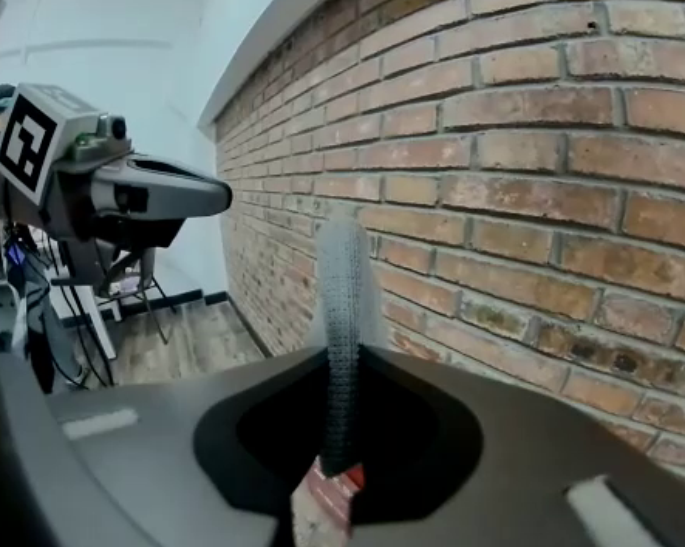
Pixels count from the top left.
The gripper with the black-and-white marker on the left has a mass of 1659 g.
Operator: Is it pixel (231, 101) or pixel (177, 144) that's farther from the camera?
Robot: pixel (177, 144)
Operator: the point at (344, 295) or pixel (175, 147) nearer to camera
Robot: point at (344, 295)
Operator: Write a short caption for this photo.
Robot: A gripper's-eye view of a grey knitted item in front of a brick wall.
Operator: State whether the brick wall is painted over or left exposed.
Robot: Left exposed
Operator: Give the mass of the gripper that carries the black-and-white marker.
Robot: The gripper with the marker has a mass of 1659 g.
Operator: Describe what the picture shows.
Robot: A wrist-mounted or hand-held gripper camera looks past a grey knitted item toward a brick wall, with another gripper bearing a black-and-white square marker at the left and a wooden-look floor behind it.
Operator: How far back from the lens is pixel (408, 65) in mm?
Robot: 292
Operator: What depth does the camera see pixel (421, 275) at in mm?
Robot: 403
